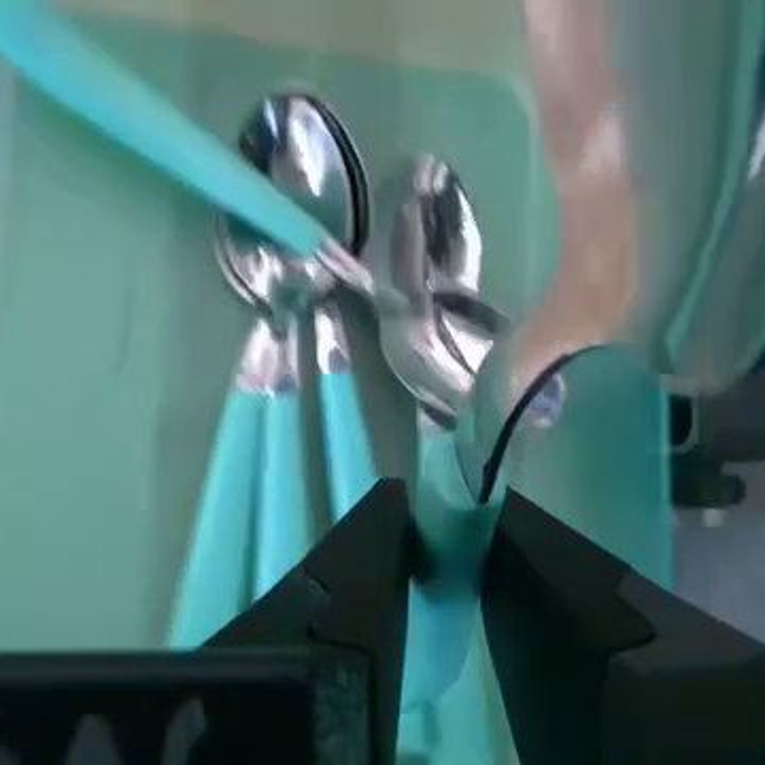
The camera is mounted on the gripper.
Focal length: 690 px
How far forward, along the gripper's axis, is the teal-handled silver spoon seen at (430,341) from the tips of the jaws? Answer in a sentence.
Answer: It's 9.1 centimeters.
